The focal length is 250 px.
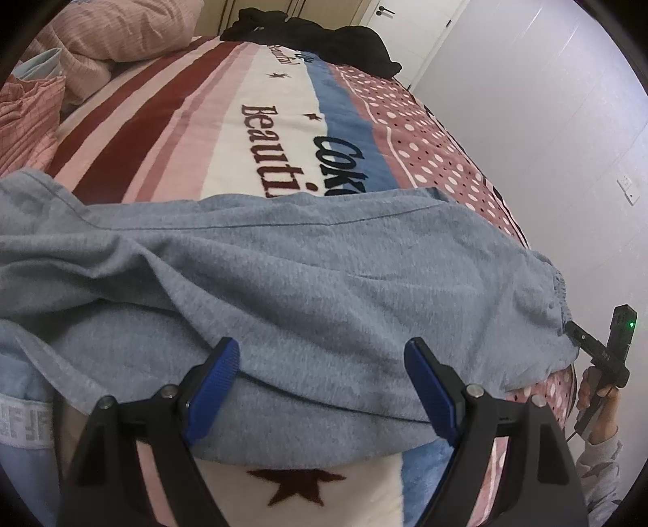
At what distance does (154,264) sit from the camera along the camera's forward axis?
129mm

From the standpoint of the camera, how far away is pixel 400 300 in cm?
17.1

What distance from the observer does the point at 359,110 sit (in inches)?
15.25

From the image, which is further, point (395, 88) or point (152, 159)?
point (395, 88)

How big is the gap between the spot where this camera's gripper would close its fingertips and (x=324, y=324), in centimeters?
1.4

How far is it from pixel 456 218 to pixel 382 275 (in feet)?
0.425

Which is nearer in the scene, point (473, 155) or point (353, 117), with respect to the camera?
point (353, 117)

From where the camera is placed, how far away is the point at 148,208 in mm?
162

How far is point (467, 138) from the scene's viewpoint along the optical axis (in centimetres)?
158.5

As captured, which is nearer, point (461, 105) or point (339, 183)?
point (339, 183)

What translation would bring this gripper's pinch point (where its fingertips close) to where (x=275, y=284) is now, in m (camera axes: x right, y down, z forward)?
(-0.027, -0.028, 0.011)

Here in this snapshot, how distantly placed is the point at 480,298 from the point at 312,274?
16.8 cm

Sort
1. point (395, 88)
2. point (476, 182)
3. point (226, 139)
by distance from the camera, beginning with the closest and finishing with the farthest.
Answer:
point (226, 139) → point (476, 182) → point (395, 88)

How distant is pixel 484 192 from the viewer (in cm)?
38.2

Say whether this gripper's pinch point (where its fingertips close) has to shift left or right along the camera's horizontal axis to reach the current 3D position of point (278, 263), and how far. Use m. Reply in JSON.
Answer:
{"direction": "left", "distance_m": 0.026}

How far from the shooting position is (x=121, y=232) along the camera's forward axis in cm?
13.6

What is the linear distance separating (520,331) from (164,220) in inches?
13.96

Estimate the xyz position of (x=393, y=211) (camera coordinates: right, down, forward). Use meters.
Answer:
(0.068, -0.058, 0.225)

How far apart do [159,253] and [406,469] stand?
22.7cm

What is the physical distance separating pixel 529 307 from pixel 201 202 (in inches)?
14.05

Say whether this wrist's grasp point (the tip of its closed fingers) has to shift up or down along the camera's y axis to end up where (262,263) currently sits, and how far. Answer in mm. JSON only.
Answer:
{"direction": "up", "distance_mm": 40}

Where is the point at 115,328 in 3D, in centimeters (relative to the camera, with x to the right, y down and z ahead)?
(-13.2, 3.6, 11.3)

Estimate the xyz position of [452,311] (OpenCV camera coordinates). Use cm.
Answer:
(10.6, 3.1, 18.1)

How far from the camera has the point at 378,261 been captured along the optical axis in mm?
195

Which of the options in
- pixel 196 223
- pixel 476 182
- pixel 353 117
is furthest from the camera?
pixel 476 182

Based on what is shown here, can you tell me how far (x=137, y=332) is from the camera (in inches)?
4.71

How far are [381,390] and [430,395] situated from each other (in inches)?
2.34
